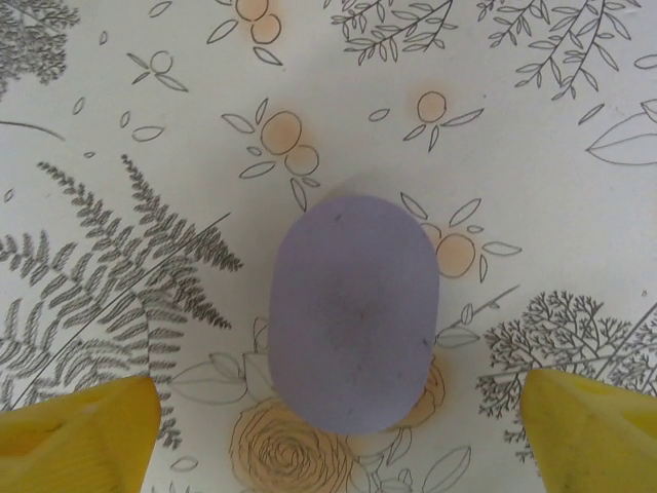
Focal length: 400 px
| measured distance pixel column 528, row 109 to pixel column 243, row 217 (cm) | 8.6 |
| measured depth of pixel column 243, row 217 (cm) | 12.0 |
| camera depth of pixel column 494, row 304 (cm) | 11.5 |
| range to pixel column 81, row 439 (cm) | 6.8 |
